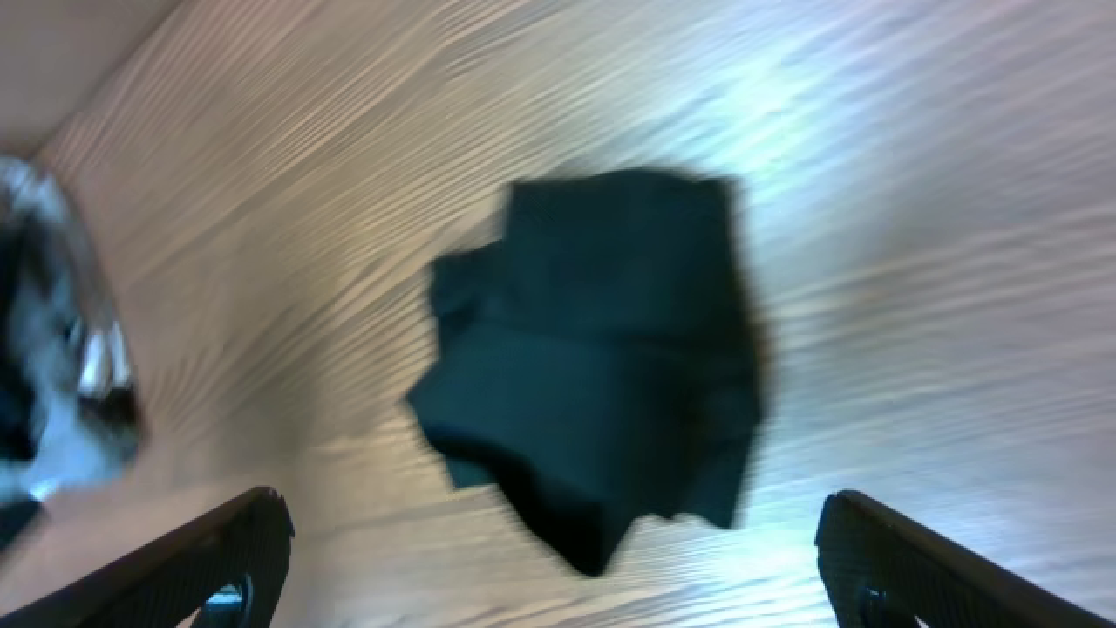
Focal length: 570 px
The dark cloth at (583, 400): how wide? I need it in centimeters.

19.6

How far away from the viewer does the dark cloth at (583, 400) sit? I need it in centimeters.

27.8

